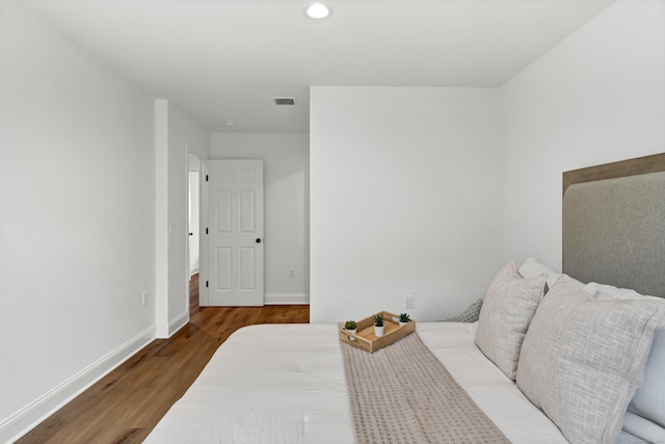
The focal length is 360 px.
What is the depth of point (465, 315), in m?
2.562
